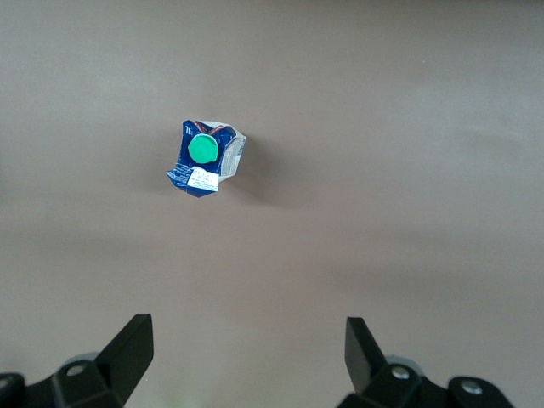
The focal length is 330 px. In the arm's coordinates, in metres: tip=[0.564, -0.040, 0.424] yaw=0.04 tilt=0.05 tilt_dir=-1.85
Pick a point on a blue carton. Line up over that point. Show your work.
Blue carton: pixel (212, 144)
Going straight down, the gripper lands at: (269, 200)
Error right in the picture ≈ -0.060 m
Error up in the picture ≈ 0.093 m
Picture right, in the arm's axes = (cos(yaw), sin(yaw)) = (cos(0.04), sin(0.04)) = (0.999, 0.040)
Picture up, in the arm's axes = (-sin(yaw), cos(yaw)) = (-0.040, 0.999)
Move = error right × picture right + error up × picture up = -0.060 × (0.999, 0.040) + 0.093 × (-0.040, 0.999) = (-0.064, 0.091) m
New position = tip + move = (0.564, -0.040) + (-0.064, 0.091) = (0.500, 0.051) m
Distance to move = √((-0.064)² + 0.091²) = 0.111 m
Lined up before moving (within 0.02 m)? 0.111 ≥ 0.02, so no
